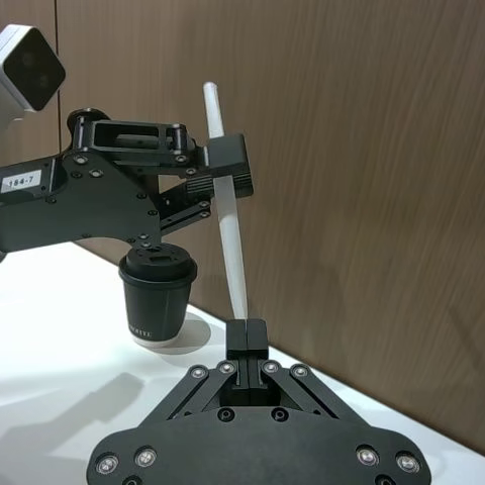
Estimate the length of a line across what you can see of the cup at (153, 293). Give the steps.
Real span ≈ 7.5 cm
Opposite edges: (125, 298), (191, 287)
Apparent span = √((191 - 125)² + (298 - 287)²) = 67 px
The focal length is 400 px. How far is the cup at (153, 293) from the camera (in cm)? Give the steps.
Depth = focal length × real span / apparent span = 400 × 7.5 / 67 = 44.8 cm
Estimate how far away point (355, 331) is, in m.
0.422
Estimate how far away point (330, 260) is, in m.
0.417
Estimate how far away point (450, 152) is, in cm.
32.6
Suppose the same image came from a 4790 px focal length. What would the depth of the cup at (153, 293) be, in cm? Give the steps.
Depth = focal length × real span / apparent span = 4790 × 7.5 / 67 = 536.2 cm
